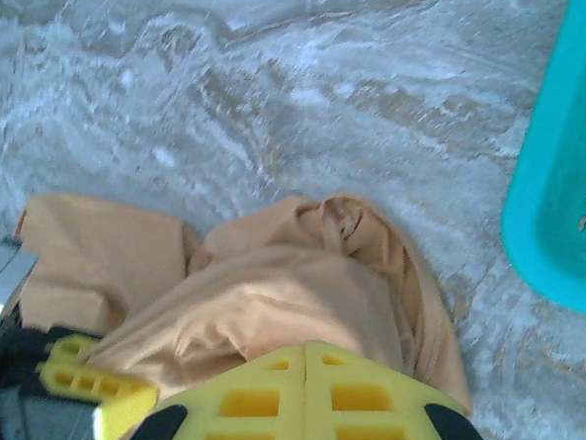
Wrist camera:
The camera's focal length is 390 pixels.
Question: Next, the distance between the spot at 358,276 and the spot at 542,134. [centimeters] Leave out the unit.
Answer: 13.0

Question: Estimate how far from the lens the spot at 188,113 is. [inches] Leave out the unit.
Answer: 14.8

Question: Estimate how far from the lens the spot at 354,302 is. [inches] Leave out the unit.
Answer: 9.1

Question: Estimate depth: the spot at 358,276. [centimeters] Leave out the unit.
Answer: 24.7

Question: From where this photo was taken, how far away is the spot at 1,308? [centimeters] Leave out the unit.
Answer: 17.3

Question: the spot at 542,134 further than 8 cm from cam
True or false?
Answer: True

